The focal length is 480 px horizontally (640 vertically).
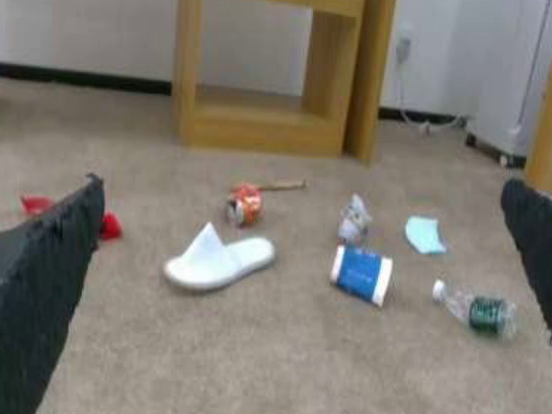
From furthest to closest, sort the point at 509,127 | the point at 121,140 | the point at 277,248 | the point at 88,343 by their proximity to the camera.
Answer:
the point at 509,127, the point at 121,140, the point at 277,248, the point at 88,343

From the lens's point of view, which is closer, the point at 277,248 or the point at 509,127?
the point at 277,248

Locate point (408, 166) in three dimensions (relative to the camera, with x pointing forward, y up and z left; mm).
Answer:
(1853, 120, -515)

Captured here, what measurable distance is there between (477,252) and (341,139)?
622 millimetres

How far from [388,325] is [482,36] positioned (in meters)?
2.040

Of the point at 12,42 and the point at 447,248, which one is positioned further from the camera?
the point at 12,42

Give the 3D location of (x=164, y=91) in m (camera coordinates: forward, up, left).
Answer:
(2.095, 0.389, 0.500)

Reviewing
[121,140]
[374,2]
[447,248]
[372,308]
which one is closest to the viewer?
[372,308]

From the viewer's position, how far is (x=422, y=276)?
1123 mm

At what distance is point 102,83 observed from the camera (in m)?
1.993

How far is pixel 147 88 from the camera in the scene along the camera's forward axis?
2058mm

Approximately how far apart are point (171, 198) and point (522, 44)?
1.625 m

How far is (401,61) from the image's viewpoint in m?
2.439

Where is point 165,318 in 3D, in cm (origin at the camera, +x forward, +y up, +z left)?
(82.2, -14.5, 19.4)

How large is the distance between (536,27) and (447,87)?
0.637 m

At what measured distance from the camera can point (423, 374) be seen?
32.61 inches

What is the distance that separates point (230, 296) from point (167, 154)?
2.209 feet

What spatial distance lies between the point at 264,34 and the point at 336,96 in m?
0.579

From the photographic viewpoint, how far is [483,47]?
8.433 feet

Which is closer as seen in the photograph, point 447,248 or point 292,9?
point 447,248

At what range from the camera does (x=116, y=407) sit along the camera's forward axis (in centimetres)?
64.7

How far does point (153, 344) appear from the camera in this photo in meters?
0.765

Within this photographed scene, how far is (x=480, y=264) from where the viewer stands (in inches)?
48.60
